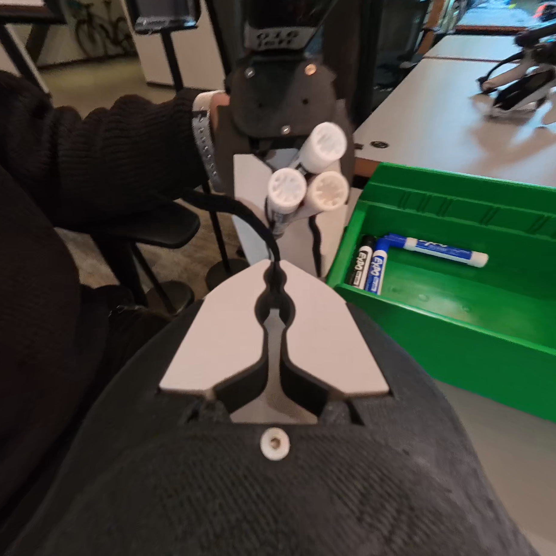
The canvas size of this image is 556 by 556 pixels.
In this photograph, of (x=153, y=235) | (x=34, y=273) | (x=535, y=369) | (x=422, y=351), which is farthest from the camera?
(x=153, y=235)

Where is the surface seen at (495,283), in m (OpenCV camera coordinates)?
(0.262, 0.007, 0.295)

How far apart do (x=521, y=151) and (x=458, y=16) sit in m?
5.559

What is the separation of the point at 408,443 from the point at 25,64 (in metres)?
0.851

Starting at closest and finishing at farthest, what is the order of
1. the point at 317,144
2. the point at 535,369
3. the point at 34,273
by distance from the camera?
1. the point at 317,144
2. the point at 535,369
3. the point at 34,273

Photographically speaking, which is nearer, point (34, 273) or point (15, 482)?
point (15, 482)

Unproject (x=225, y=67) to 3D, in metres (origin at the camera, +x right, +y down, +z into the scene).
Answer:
(-0.154, -0.615, 0.703)

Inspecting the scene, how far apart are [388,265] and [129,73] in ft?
21.527

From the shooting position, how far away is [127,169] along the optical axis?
27.0 cm

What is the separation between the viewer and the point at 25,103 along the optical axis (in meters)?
0.259

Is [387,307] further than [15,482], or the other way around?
[15,482]

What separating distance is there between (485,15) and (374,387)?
4989mm

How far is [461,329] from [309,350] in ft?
0.423

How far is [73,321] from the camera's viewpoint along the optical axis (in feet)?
0.867

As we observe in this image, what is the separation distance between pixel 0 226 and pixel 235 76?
25.1cm

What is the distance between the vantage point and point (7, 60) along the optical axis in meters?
2.969

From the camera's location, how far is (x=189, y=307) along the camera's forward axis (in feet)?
0.303

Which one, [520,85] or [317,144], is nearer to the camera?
[317,144]

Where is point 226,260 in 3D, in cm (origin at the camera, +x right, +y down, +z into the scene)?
(-24.4, -8.3, 114.1)

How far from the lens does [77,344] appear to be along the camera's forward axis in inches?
10.46

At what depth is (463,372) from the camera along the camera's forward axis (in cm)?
19.4

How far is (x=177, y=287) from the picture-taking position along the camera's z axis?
3.878 feet

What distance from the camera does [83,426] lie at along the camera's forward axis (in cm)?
5.7
